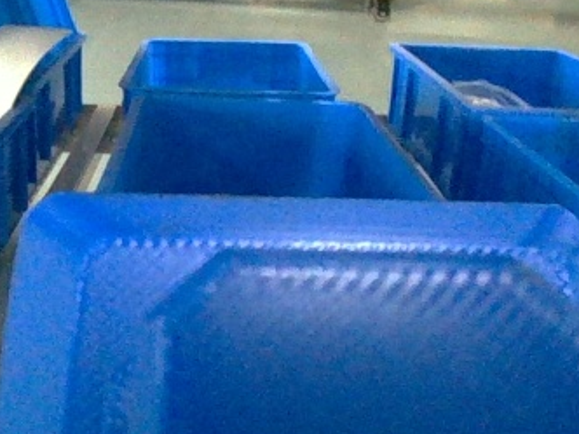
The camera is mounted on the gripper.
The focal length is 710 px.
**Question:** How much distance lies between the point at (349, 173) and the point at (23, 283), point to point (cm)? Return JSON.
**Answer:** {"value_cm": 91.1}

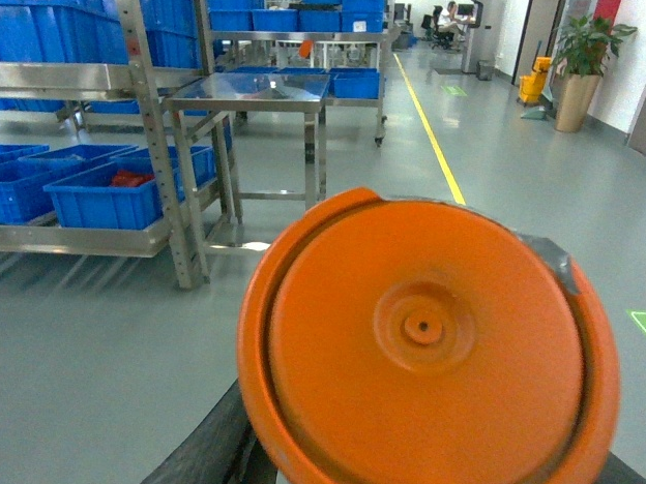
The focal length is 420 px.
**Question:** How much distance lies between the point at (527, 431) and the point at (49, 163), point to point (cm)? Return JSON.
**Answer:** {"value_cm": 226.5}

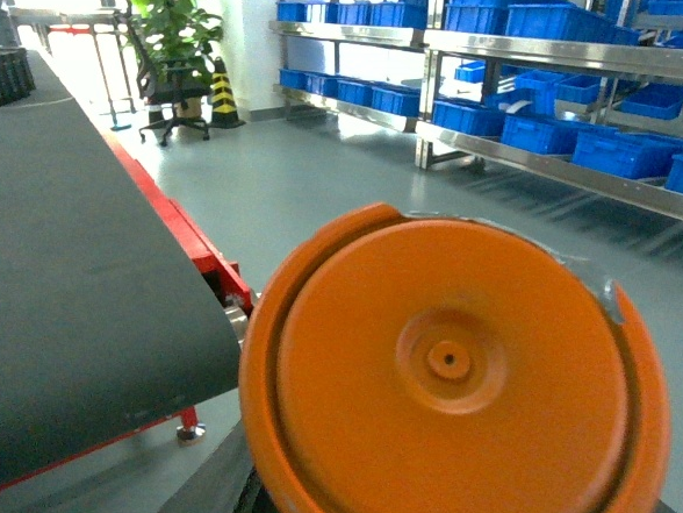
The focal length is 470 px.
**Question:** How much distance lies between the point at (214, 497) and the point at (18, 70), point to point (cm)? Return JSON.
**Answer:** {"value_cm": 181.4}

